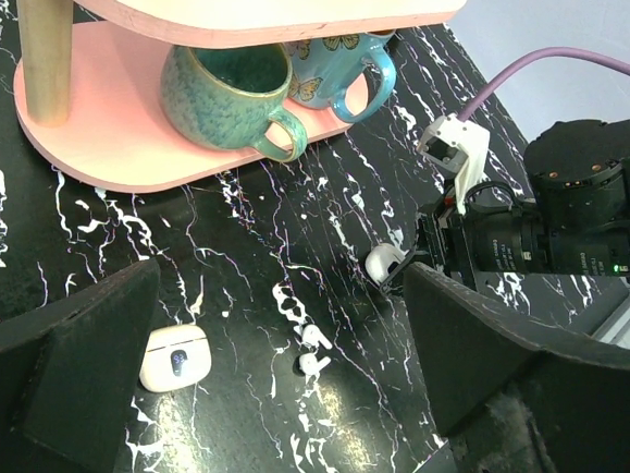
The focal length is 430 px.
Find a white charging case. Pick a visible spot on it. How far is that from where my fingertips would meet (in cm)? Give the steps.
Where the fingertips would meet: pixel (280, 270), depth ≈ 14.9 cm
White charging case: pixel (176, 363), depth ≈ 30.7 cm
Ahead = object depth - fingertip depth = 30.7 - 14.9 = 15.8 cm
Right of the fingertips ≈ -7.7 cm
Down from the fingertips ≈ 8.8 cm
Straight-line distance = √(ahead² + right² + down²) = √(15.8² + (-7.7)² + 8.8²) = 19.7 cm
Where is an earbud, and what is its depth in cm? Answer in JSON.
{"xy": [309, 364], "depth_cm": 37.0}
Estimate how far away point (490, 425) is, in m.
0.088
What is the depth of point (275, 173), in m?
0.454
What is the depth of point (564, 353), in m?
0.070
